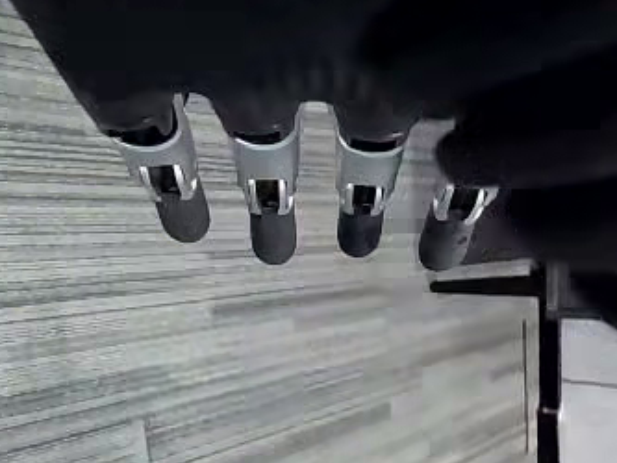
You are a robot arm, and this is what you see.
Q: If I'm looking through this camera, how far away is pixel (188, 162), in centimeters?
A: That's 15.2 cm.
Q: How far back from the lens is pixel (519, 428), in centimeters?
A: I'd estimate 112.1 cm.
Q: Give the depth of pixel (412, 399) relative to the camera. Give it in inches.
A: It's 35.4 in away.
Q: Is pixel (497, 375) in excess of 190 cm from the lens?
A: no
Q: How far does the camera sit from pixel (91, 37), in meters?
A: It's 0.092 m away.
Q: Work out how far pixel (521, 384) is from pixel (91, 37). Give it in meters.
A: It comes to 1.197 m.
